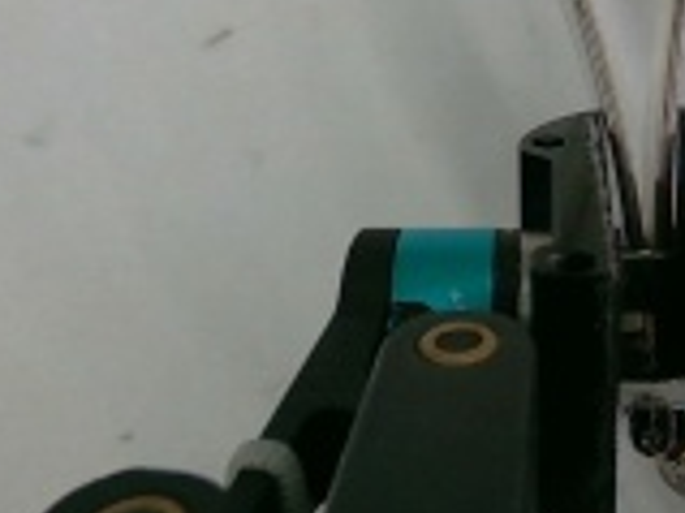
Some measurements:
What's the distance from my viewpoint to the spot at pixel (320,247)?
Roughly 13.7 centimetres.
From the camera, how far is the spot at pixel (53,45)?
Roughly 15.4 centimetres.
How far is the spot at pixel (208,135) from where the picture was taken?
Roughly 14.4 centimetres.
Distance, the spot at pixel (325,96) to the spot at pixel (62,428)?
Roughly 6.2 centimetres.
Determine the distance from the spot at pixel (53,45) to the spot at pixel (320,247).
Roughly 5.5 centimetres.
